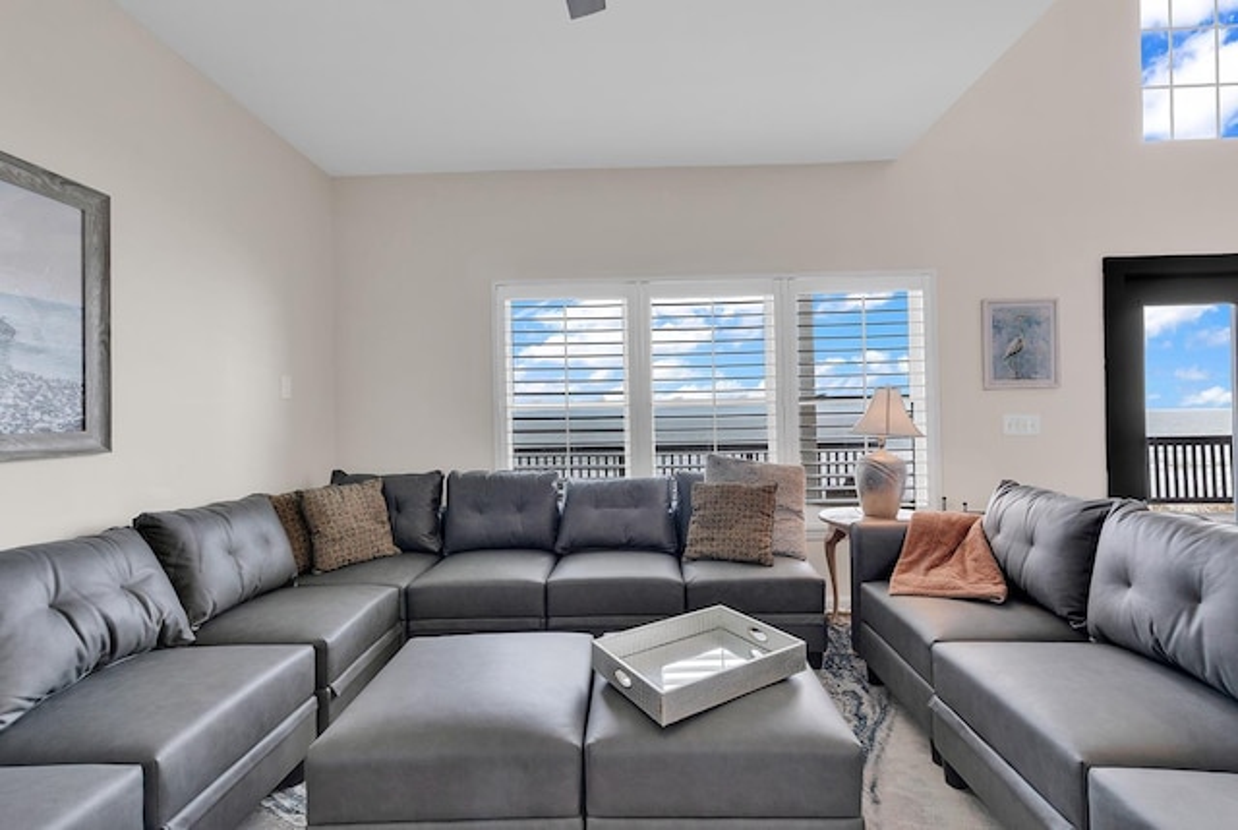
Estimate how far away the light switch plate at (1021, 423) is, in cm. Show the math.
Edge pixels: (1002, 425), (1041, 425)
True size ≈ 23.6 cm
Apparent size = 1041 - 1002 = 39 px
Focal length ≈ 590 px
Depth = focal length · true size / apparent size = 590 · 23.6 / 39 = 357.0 cm
